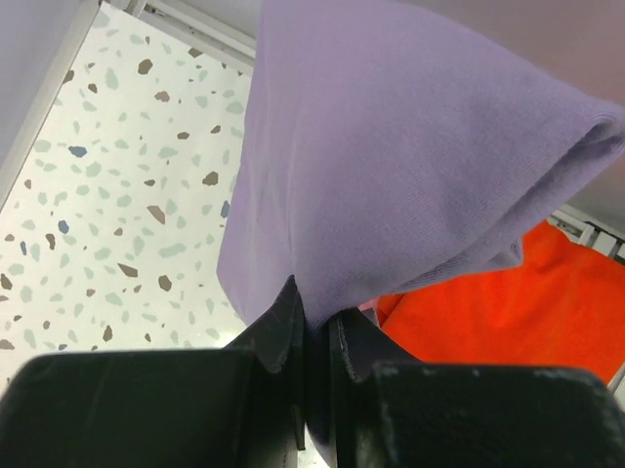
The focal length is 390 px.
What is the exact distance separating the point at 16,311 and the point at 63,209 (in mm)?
136

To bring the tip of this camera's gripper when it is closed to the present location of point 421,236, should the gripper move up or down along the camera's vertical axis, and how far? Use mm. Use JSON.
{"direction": "up", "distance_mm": 19}

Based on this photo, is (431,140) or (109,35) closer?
(431,140)

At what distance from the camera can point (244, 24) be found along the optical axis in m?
0.422

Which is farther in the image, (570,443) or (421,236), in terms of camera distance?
(421,236)

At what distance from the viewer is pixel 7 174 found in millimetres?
445

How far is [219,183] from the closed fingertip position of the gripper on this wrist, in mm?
325

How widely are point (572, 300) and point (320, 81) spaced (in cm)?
36.1

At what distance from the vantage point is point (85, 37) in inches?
17.43

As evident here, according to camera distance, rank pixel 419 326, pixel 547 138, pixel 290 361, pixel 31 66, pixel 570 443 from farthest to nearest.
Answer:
pixel 31 66, pixel 419 326, pixel 547 138, pixel 290 361, pixel 570 443

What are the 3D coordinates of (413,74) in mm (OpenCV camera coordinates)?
(30, -53, 123)

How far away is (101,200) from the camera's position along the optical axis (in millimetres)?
446

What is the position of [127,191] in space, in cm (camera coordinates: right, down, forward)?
(-22.5, -5.7, 44.5)

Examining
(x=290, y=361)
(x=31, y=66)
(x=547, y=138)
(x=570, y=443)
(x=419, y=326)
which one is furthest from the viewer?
(x=31, y=66)

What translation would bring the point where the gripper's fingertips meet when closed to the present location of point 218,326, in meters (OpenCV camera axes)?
(-0.117, 0.082, 0.297)

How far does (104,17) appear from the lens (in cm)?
44.1

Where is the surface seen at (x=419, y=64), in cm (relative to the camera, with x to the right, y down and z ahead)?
(3.2, -5.6, 12.2)

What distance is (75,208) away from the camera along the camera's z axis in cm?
44.7

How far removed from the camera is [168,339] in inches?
17.65

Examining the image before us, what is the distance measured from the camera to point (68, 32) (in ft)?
1.440

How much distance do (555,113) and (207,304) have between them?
40.5cm

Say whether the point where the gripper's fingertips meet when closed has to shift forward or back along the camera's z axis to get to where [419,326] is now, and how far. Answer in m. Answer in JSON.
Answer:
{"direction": "forward", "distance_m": 0.197}

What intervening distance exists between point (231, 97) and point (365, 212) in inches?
14.47

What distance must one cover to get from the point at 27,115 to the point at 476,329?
0.547 meters

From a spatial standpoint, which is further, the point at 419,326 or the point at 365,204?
the point at 419,326

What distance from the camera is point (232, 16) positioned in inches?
16.40

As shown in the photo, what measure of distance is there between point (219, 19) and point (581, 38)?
37.2cm
